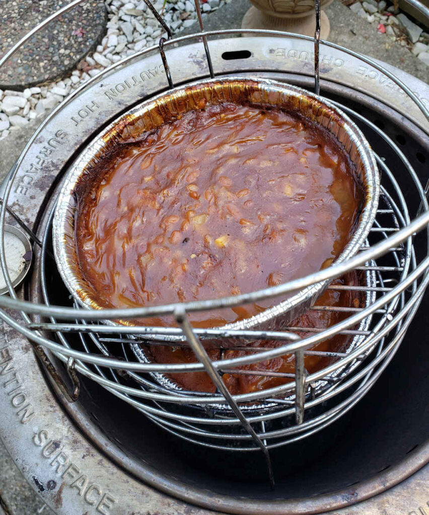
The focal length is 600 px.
> Quick one: depth of the surface at (299, 213)?
~43.6cm
> Distance of the aluminum foil pan seen at (189, 103) from the lens?
~48.6cm
> What's the depth of the surface at (392, 136) in this frame?
~50.1cm
> Range to the surface at (229, 195)?
~44.4cm
> Looking at this photo, what's the depth of the surface at (110, 254)?
~44.0cm
> Please compute the straight-line distance between the aluminum foil pan seen at (189, 103) and the surface at (229, 195).
~9.5cm
